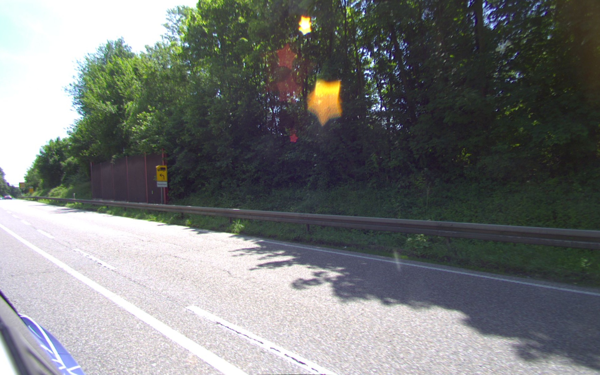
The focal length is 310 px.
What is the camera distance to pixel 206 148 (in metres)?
18.9

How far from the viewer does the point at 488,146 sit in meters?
10.2

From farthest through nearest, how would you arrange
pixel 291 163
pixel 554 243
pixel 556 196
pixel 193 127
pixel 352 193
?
1. pixel 193 127
2. pixel 291 163
3. pixel 352 193
4. pixel 556 196
5. pixel 554 243

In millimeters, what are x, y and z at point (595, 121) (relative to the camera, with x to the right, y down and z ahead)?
(8617, -1815, 8938)

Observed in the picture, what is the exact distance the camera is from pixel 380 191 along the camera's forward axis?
11.9 meters

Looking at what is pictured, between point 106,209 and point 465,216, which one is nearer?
point 465,216

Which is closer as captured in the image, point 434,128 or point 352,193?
point 434,128

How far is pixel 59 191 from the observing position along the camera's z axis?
1993 inches

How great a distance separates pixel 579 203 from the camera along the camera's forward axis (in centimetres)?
768

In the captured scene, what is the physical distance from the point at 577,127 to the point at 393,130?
5.85 meters

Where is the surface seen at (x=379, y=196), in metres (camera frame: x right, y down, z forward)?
(3.15, 0.35, 11.65)

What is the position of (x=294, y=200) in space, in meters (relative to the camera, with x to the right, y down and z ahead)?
(-0.06, 0.59, 13.96)

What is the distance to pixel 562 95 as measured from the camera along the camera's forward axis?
9374 mm

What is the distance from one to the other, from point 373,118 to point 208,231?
7521 millimetres

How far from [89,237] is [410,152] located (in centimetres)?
1149

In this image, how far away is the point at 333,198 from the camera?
41.5 ft

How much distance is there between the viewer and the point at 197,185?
67.6ft

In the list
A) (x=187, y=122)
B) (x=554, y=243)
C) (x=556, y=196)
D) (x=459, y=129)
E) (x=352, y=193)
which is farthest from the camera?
(x=187, y=122)

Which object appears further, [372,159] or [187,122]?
[187,122]

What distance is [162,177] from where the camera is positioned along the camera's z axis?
17.9 meters

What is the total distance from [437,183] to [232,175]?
39.8 ft

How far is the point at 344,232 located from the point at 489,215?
3886mm

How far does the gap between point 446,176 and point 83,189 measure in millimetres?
44603
